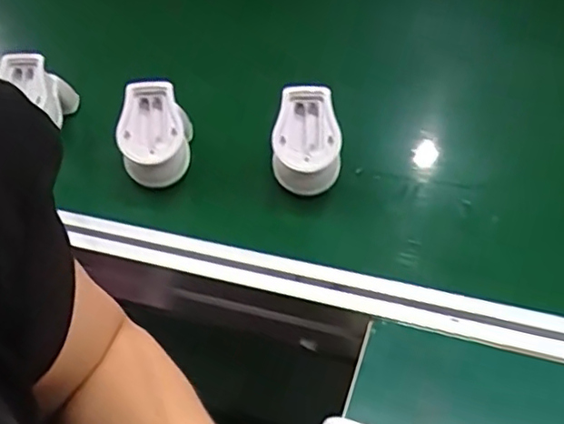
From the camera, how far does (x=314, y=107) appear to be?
55.7cm

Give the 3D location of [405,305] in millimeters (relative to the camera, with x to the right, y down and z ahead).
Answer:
(94, 71, 457)

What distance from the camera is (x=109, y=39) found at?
1.285 m

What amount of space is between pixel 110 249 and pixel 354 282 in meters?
0.215

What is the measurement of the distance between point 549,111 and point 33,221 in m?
0.956

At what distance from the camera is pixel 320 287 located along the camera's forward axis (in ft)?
1.606

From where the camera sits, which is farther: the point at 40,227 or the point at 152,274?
the point at 152,274

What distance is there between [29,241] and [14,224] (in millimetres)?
14

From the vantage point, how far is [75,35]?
4.273 ft

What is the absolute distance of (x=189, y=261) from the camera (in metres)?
0.512

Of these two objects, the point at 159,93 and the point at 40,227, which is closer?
the point at 40,227

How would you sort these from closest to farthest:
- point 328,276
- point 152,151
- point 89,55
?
point 328,276, point 152,151, point 89,55

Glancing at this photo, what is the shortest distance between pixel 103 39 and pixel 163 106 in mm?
806

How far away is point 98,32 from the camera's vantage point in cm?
129.3

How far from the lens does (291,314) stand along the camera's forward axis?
0.485 m

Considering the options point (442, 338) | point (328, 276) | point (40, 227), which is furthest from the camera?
point (328, 276)

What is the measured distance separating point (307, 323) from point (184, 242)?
0.132m

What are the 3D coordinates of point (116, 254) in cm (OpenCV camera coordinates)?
(-14.5, 3.7, 52.8)

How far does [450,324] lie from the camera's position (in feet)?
1.450

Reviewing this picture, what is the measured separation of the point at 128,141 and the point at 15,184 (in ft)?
1.014

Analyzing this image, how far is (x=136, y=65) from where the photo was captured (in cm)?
129.8

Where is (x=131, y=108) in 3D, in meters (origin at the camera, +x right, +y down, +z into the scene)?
(-0.148, -0.101, 0.590)

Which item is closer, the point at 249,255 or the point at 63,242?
the point at 63,242
